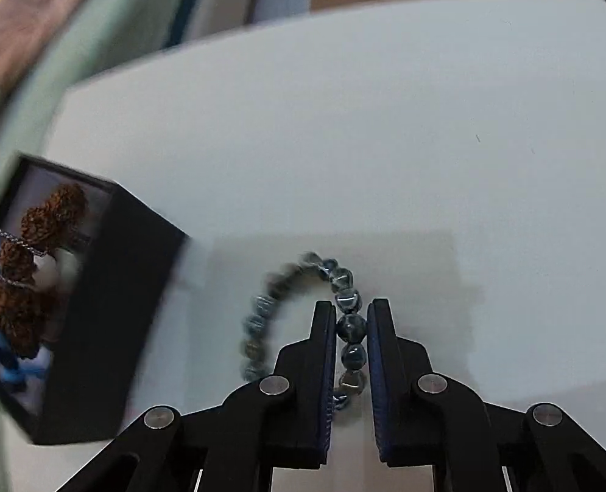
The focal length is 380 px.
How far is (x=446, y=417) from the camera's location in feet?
0.219

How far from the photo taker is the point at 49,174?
17.7 cm

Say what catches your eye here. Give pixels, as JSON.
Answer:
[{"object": "bead bracelet", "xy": [349, 328]}]

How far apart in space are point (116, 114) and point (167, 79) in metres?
0.046

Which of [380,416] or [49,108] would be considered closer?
[380,416]

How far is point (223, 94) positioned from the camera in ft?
0.690

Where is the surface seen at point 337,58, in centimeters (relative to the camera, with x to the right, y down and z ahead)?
(1.8, -10.7, 19.5)

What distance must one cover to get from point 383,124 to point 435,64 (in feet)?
0.163

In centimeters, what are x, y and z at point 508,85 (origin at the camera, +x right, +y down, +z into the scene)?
(10.4, -8.2, 15.9)

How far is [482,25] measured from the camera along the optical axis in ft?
0.574

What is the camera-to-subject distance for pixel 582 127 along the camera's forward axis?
5.51 inches

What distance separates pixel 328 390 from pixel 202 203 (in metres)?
0.132

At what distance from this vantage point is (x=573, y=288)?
12.4 centimetres

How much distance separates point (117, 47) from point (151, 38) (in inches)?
3.08

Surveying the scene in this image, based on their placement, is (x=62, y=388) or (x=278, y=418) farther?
(x=62, y=388)

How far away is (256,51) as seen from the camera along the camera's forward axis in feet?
0.706

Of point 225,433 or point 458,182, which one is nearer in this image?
point 225,433

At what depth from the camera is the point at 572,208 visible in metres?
0.133
